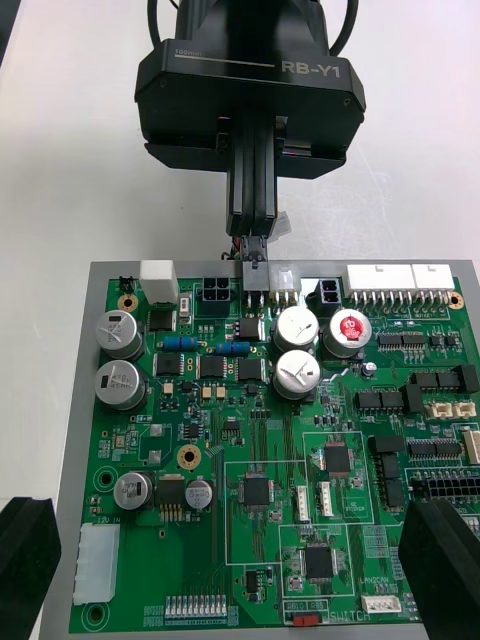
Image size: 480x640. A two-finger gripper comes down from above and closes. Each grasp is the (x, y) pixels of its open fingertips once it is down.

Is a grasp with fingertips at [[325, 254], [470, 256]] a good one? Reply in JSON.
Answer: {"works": false, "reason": "slips"}

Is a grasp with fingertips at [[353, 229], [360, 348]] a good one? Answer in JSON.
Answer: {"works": false, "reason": "blocked"}

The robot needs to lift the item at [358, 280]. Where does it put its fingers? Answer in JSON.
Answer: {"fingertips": [[389, 249], [402, 327]]}

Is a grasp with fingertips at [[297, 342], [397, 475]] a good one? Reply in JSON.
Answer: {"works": false, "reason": "slips"}

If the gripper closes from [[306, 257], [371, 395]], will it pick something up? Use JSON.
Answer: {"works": true}

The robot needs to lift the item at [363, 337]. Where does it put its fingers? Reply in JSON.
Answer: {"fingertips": [[289, 270], [382, 381]]}

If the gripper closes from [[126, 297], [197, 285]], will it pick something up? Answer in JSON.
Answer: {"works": true}

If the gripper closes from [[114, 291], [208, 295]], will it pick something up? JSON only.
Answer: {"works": true}

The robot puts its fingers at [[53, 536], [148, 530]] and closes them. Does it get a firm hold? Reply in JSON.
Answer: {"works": false, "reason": "blocked"}

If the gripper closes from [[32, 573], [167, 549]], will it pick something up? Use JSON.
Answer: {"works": true}

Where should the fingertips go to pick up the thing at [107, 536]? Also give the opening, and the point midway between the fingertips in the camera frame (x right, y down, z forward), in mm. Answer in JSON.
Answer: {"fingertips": [[51, 563], [148, 554]], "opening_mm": 35, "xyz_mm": [-49, 86, 141]}

